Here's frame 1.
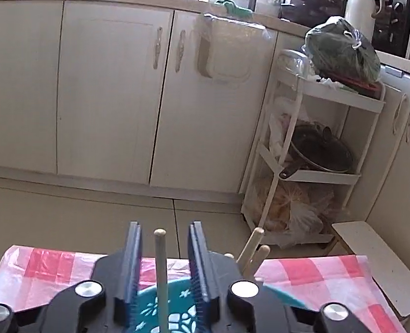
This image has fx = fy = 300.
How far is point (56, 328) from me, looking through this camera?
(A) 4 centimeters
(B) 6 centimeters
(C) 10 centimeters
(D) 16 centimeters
(B)
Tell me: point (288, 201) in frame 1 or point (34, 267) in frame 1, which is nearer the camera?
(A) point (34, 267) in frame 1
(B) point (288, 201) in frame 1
(A)
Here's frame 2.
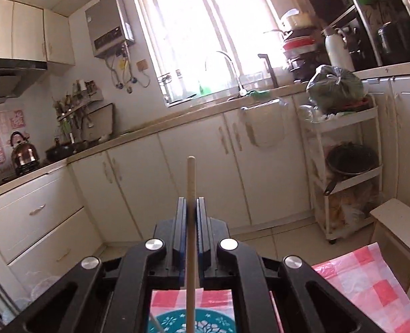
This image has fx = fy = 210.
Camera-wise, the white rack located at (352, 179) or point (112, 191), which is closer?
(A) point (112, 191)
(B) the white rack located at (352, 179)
(B)
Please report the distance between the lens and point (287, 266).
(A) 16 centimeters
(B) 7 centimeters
(B)
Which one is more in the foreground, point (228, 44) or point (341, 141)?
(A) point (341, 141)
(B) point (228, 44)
(A)
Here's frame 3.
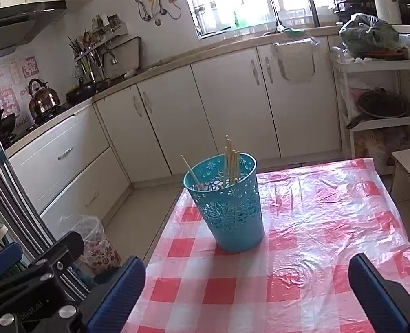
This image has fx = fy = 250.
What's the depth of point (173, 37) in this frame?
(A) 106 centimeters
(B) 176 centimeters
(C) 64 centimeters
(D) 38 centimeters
(B)
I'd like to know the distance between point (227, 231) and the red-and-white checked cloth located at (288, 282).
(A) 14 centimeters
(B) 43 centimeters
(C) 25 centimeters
(A)
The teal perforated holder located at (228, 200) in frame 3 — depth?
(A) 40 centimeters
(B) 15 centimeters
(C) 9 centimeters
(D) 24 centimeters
(A)
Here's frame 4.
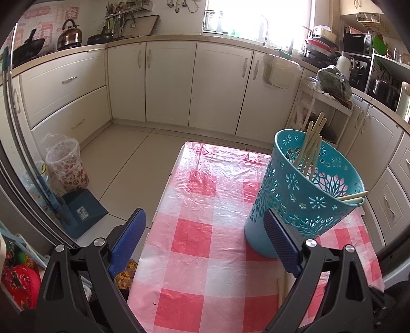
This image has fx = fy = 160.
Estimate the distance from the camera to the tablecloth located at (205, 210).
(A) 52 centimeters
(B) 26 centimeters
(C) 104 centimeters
(B)
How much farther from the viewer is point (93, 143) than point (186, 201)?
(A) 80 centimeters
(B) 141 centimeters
(A)
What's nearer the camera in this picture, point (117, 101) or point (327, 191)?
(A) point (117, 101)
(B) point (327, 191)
(B)
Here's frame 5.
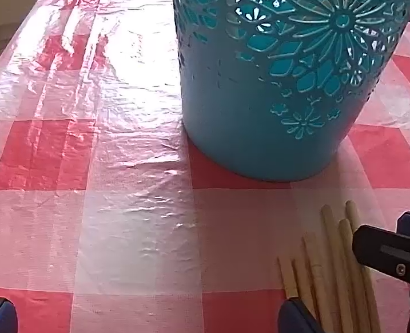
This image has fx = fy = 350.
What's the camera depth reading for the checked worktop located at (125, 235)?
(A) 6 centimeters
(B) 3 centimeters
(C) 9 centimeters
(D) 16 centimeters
(D)
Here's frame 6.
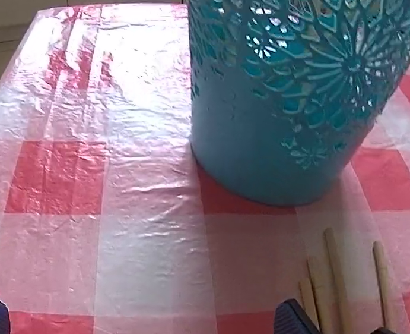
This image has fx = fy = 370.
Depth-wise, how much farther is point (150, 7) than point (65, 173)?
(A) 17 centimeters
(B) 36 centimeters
(A)
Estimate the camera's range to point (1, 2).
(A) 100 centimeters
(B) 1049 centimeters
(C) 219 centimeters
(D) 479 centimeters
(A)
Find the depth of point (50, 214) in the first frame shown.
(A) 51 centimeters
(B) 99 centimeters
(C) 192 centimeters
(B)
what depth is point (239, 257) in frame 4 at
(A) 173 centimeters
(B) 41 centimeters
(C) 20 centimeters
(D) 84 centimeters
(C)
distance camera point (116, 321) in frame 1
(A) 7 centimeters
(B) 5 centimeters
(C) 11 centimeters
(A)
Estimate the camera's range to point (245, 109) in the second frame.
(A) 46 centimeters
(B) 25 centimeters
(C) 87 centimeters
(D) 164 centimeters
(C)
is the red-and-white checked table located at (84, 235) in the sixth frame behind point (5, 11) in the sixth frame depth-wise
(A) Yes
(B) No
(B)
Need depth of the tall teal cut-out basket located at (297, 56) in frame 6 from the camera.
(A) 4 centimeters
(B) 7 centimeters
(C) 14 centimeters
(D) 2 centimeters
(C)
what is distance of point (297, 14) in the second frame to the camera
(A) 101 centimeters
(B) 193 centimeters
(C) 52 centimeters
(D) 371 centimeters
(A)
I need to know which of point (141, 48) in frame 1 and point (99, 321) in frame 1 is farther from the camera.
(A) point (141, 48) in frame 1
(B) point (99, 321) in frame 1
(A)
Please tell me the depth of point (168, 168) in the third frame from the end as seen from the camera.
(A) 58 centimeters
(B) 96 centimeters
(B)
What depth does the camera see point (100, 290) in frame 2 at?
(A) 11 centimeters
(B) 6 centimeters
(B)
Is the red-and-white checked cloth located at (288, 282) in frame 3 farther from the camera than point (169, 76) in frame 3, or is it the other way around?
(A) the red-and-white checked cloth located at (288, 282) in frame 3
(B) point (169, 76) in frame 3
(B)
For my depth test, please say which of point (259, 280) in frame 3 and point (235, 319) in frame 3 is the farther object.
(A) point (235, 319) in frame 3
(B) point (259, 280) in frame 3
(B)
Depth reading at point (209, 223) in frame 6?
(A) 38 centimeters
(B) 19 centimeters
(B)
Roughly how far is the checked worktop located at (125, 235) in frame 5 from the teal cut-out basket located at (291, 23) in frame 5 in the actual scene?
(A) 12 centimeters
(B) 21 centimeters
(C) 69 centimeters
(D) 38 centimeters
(A)
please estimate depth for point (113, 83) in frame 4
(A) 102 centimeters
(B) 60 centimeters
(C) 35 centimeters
(A)
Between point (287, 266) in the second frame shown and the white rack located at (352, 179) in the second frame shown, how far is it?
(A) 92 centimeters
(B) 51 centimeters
(A)
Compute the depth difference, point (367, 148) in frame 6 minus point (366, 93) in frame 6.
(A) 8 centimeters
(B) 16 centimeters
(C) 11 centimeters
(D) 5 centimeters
(C)
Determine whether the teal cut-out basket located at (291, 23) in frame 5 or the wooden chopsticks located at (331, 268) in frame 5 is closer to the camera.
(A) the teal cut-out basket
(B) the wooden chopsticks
(A)
